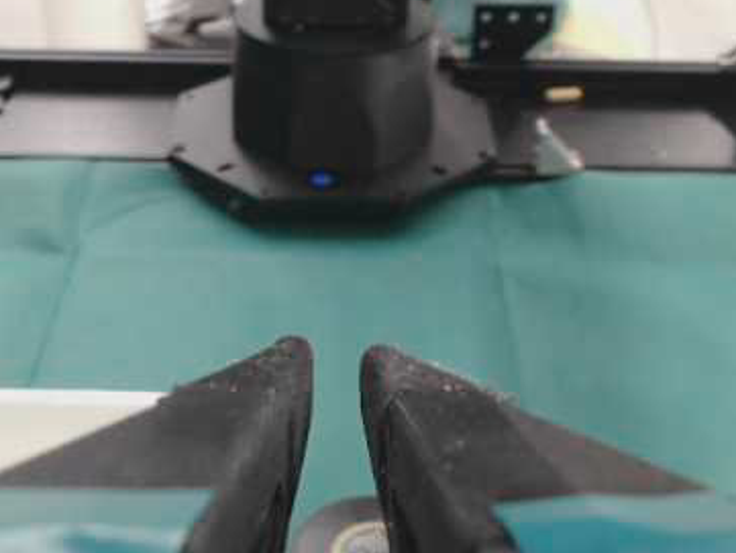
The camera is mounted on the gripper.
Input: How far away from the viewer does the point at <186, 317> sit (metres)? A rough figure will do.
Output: 0.68 metres.
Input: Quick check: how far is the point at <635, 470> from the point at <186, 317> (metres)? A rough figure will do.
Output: 0.58 metres.
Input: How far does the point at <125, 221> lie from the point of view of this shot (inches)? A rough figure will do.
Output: 30 inches.
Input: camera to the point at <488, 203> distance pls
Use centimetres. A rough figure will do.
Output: 81 centimetres.
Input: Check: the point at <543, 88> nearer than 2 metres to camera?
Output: Yes.
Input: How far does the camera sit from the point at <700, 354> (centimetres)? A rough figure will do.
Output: 67 centimetres.
